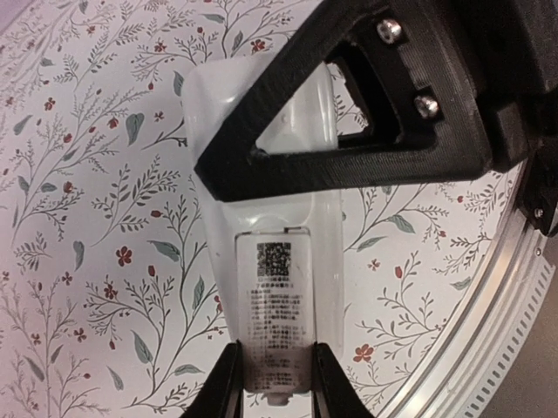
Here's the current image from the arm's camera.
nearer the camera, the spot at [251, 115] or the spot at [113, 115]: the spot at [251, 115]
additional distance the spot at [432, 281] beyond the spot at [433, 150]: 18.0 cm
the spot at [345, 364] distance from viewpoint: 23.1 cm
direct distance the spot at [345, 364]–the spot at [267, 33]: 33.5 cm
direct distance the spot at [432, 281]–the spot at [113, 115]: 34.9 cm
the spot at [187, 70] depth value: 26.9 cm
true distance the spot at [251, 115] to the spot at [187, 70]: 23.8 cm
